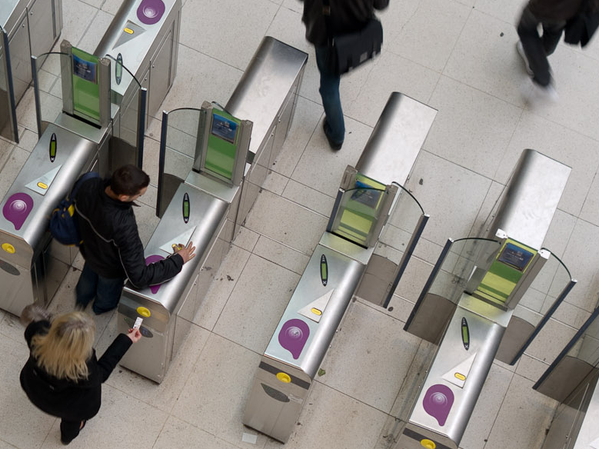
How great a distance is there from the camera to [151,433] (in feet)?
19.0

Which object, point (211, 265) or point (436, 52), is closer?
point (211, 265)

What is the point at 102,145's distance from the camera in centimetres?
576

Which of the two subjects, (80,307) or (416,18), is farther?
(416,18)

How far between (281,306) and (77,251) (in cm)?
117

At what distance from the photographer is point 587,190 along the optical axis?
6.95 meters

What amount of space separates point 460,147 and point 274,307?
1602 mm

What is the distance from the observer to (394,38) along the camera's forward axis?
723 cm

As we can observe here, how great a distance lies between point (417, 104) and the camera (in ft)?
19.7

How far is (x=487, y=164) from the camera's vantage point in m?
6.89

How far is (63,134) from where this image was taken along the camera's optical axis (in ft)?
18.4

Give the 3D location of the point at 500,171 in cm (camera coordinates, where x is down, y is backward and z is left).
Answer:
(-32, -687, -118)

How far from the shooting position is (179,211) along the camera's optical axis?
5.50 metres

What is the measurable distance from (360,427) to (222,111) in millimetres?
1896

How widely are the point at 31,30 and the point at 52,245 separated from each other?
1461 mm

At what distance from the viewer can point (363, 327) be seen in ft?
20.6

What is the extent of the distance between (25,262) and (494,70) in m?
3.40

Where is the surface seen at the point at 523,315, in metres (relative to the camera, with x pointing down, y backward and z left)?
(0.45, -5.72, -1.09)

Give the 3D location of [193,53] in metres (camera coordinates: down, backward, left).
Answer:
(-1.08, -6.95, 0.67)

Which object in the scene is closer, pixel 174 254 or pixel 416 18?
pixel 174 254

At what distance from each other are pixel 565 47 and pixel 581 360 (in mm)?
2452
